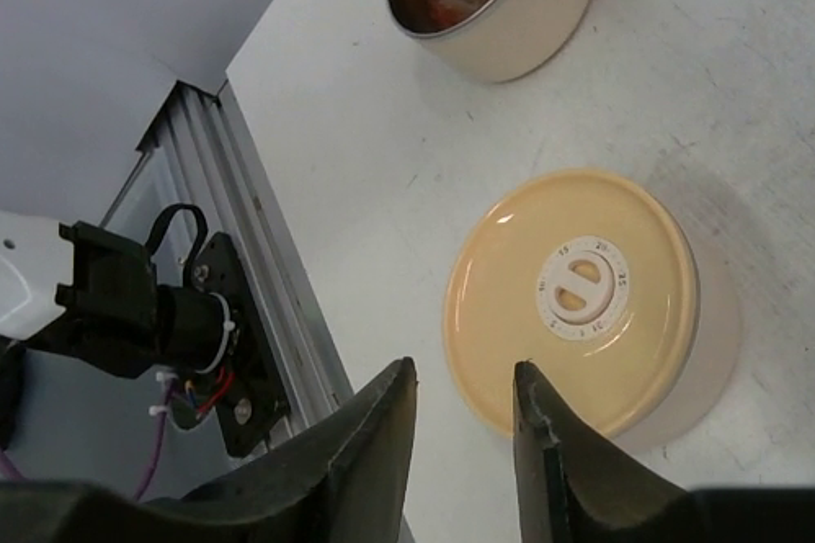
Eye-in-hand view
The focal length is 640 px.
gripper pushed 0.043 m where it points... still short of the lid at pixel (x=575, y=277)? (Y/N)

Y

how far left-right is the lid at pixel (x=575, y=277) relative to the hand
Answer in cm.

4.0 cm right, roughly.

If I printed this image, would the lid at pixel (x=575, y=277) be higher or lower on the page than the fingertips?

In the image, the lid at pixel (x=575, y=277) appears higher than the fingertips.

